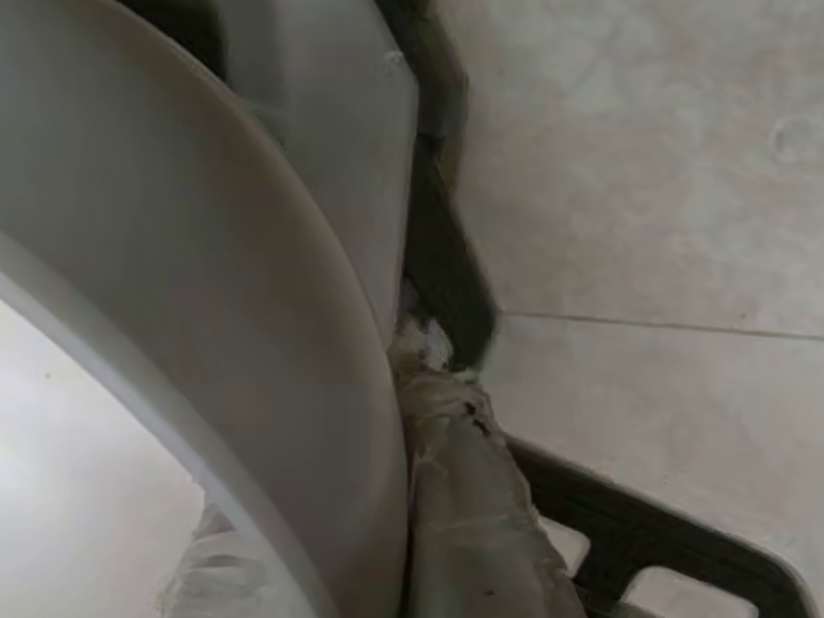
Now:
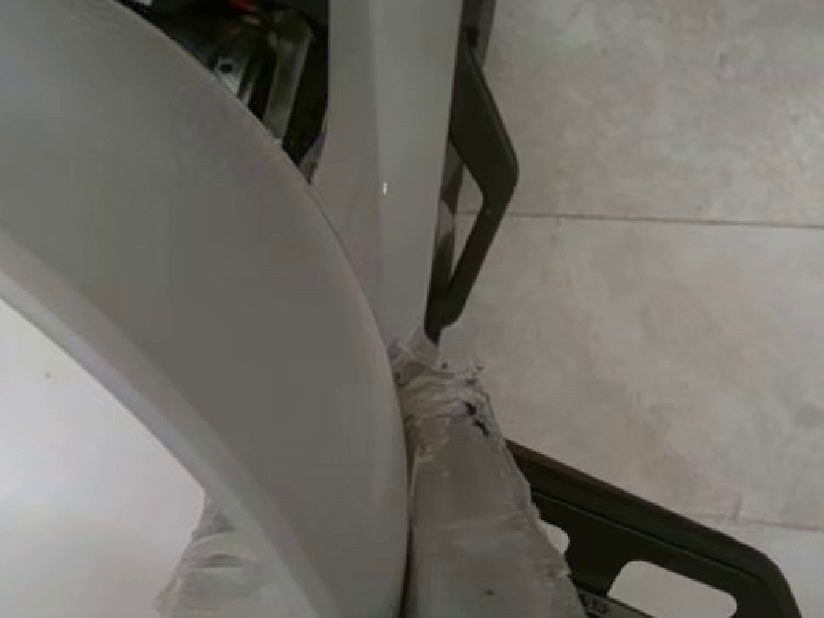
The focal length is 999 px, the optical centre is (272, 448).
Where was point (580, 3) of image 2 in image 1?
[593, 62]
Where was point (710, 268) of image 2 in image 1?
[754, 388]
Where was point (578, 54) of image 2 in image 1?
[591, 125]
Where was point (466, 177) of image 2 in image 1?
[430, 316]
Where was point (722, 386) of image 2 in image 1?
[765, 521]
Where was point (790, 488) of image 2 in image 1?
out of view
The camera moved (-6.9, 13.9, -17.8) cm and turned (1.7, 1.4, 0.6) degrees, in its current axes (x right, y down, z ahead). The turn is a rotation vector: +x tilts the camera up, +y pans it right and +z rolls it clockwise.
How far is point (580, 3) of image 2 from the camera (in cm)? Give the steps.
Same point in image 1: (593, 62)
Lens distortion: small
Corrected for the turn = (593, 62) rotated by (-1.7, -1.4, -0.6) degrees = (559, 95)
Disparity in y = 95 - 3 = 92 px
Pixels from centre = 95 - 448 = -353 px
Depth = (focal length × move down - pixels from centre × move ahead) / disparity = (999 × 13.9 - (-353) × (-17.8)) / 92 = (13886.1 - 6283.4) / 92 = 7602.7 / 92 = 82.6 cm
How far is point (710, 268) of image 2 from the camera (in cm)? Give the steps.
Same point in image 1: (754, 388)
Lens distortion: small
Corrected for the turn = (754, 388) rotated by (-1.7, -1.4, -0.6) degrees = (723, 413)
Disparity in y = 413 - 268 = 145 px
Pixels from centre = 413 - 448 = -35 px
Depth = (focal length × move down - pixels from centre × move ahead) / disparity = (999 × 13.9 - (-35) × (-17.8)) / 145 = (13886.1 - 623) / 145 = 13263.1 / 145 = 91.5 cm
